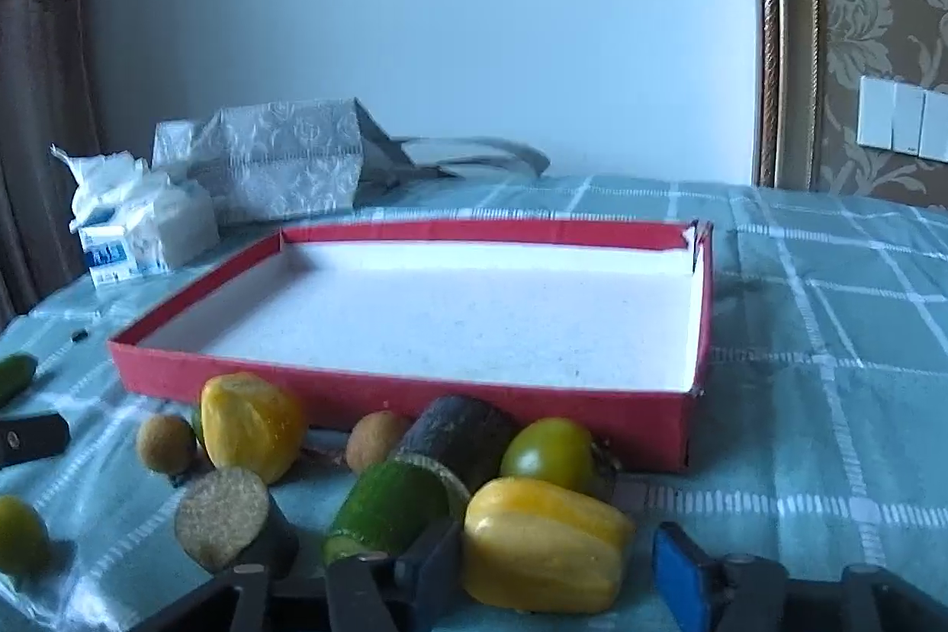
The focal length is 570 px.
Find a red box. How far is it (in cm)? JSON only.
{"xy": [582, 320], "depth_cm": 30.0}
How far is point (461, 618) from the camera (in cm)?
15.4
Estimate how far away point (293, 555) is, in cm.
16.9
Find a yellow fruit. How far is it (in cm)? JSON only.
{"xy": [255, 427], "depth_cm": 18.7}
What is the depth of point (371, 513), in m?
0.151
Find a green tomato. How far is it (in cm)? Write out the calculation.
Location: (552, 450)
Edge pixels: (512, 442), (594, 460)
Size in the image = √((594 - 512)² + (460 - 442)²) = 84 px
True size ≈ 2.6 cm
Depth = focal length · true size / size in the image = 570 · 2.6 / 84 = 17.6 cm
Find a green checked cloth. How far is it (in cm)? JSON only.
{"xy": [895, 409], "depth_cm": 22.6}
